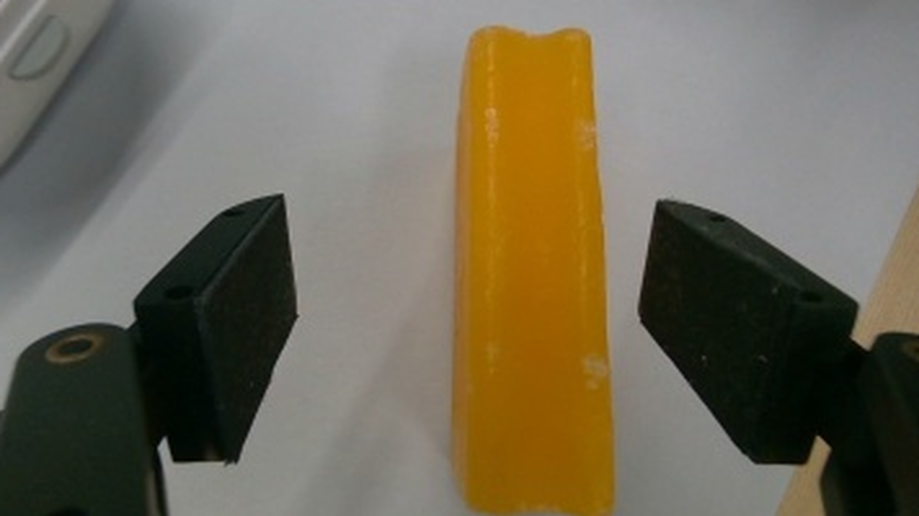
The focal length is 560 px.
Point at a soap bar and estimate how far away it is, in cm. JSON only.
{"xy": [533, 354], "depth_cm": 11.2}
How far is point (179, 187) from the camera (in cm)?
18.8
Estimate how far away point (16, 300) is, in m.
0.177
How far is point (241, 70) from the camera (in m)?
0.199
